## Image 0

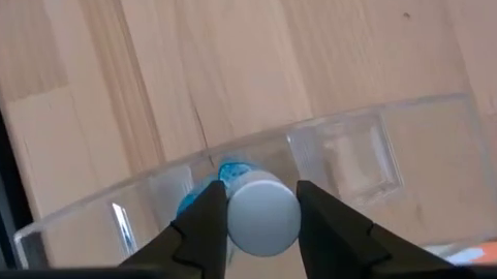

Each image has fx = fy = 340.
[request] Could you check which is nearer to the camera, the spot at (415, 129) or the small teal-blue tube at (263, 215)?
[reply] The small teal-blue tube at (263, 215)
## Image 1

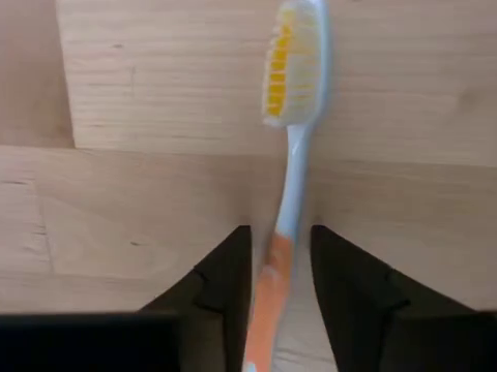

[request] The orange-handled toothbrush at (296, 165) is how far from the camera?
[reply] Approx. 9.9 centimetres
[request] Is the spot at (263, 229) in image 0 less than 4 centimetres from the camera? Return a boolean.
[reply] False
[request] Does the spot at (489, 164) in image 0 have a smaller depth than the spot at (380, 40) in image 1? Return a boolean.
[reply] False
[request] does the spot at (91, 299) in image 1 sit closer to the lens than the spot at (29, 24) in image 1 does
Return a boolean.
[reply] False
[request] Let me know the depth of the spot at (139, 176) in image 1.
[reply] Approx. 10.5 centimetres
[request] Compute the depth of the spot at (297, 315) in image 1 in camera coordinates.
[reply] Approx. 11.6 centimetres
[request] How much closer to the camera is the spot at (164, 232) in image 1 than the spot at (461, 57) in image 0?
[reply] 9.4 centimetres
